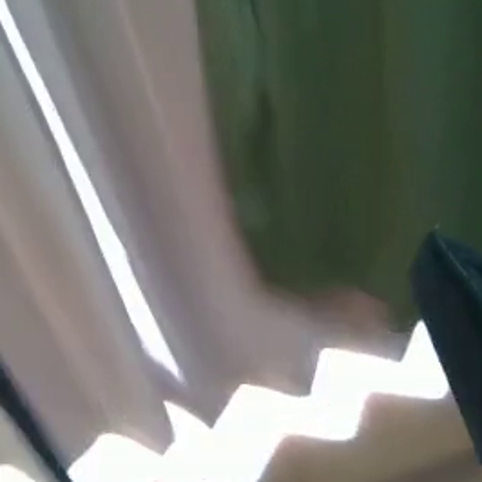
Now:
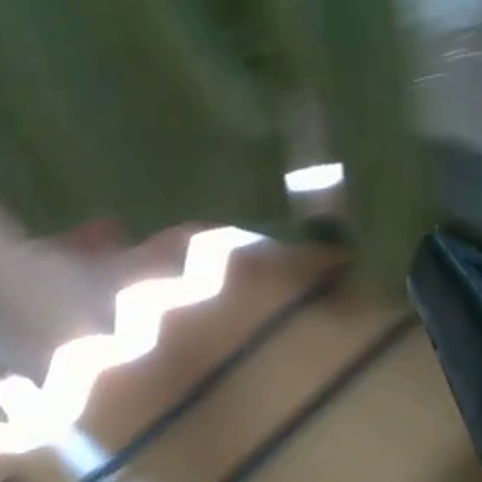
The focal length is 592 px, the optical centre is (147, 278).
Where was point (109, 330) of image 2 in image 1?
[304, 391]
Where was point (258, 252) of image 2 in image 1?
out of view
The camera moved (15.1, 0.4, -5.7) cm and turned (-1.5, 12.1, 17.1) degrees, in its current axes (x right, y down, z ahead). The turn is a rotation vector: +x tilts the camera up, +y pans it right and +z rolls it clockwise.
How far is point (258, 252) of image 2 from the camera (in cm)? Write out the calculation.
In image 1: out of view, so can't triangulate
Estimated depth ~ 108.8 cm
